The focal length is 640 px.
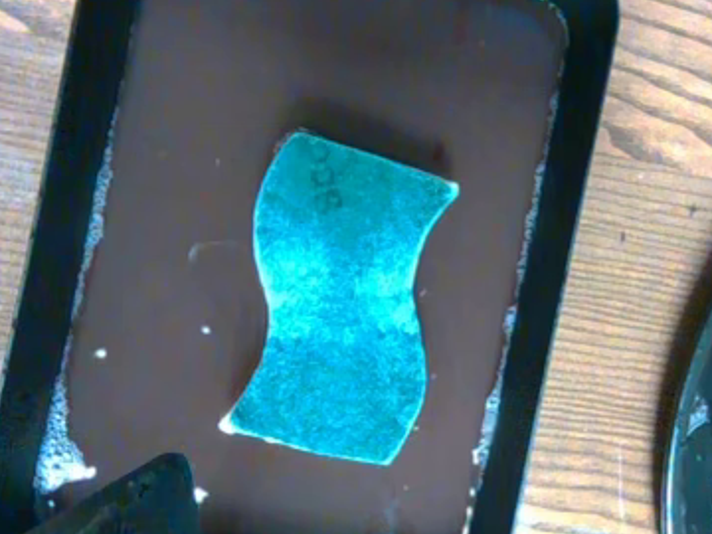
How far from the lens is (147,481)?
0.09m

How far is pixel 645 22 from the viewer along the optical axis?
0.28 meters

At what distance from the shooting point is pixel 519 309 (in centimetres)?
27.4

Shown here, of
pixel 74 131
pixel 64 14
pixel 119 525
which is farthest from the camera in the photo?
pixel 64 14

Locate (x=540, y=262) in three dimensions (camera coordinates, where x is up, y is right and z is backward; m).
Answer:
(0.002, 0.079, -0.266)

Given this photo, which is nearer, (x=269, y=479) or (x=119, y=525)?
(x=119, y=525)

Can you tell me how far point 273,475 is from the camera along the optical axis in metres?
0.28

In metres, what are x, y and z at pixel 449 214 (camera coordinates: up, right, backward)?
(0.022, 0.041, -0.274)

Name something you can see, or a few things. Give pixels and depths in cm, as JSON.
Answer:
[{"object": "blue-green sponge", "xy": [345, 291], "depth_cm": 26.2}, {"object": "black tray", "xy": [473, 303], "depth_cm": 27.6}, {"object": "wet rectangular dark brown tray", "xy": [127, 145], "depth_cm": 26.5}]

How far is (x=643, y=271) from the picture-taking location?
0.932 ft

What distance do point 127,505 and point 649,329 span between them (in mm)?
262

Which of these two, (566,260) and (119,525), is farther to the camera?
(566,260)

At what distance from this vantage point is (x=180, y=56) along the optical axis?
26.4 centimetres

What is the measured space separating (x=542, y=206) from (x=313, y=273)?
0.10 meters

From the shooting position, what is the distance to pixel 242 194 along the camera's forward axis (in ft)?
0.88

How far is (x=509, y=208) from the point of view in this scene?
0.27 meters

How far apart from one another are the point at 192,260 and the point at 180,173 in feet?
0.11

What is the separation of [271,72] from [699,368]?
23.1 cm
